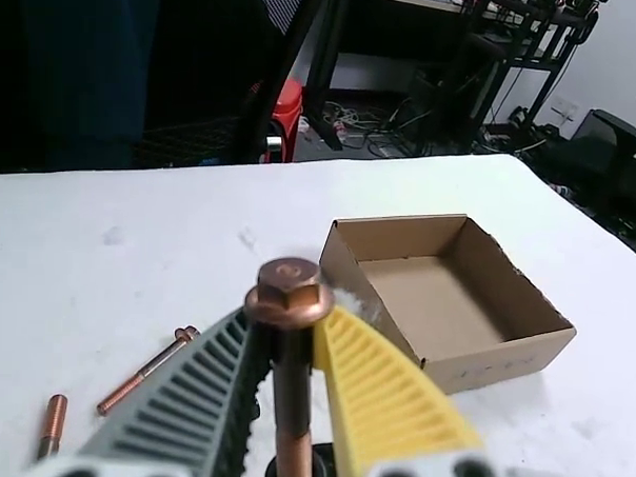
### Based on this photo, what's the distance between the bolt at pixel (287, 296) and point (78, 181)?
~327 mm.

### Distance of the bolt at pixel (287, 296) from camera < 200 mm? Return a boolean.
True

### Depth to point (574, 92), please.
~2030 mm.

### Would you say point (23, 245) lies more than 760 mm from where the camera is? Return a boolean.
False

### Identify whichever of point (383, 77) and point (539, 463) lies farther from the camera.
Point (383, 77).

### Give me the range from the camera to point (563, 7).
~1715 mm.

